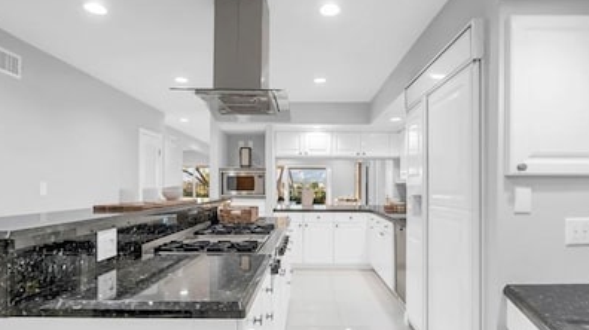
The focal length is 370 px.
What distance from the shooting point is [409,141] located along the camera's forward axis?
307 centimetres

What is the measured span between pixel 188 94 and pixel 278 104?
2.96 m

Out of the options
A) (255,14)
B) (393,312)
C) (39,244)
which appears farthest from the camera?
(393,312)

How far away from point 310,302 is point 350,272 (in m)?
1.48

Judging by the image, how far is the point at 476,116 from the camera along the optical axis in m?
1.91

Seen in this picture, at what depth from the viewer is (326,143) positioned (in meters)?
5.71

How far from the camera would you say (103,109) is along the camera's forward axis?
4.78 m

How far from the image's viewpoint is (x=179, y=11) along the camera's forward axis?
2.79 m

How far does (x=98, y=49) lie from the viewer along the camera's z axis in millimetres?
3636

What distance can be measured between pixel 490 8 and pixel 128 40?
113 inches

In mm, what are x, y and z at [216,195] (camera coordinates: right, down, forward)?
(-1169, 475, 5632)

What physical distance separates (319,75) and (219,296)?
11.5 ft

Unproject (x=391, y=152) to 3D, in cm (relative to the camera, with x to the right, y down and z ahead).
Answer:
(151, -18, 575)

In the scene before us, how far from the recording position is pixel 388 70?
13.4 feet

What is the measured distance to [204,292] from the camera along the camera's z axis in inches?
44.9

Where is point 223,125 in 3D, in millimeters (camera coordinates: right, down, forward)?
(-1056, -575, 5693)

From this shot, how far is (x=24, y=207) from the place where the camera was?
11.3 ft

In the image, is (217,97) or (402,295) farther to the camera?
(402,295)

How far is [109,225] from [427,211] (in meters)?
1.98

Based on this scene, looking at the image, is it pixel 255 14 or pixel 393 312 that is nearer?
pixel 255 14

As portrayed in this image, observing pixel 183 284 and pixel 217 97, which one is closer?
pixel 183 284

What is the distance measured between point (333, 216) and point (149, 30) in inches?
135

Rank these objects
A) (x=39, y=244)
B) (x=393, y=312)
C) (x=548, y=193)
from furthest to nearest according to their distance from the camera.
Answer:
(x=393, y=312), (x=548, y=193), (x=39, y=244)
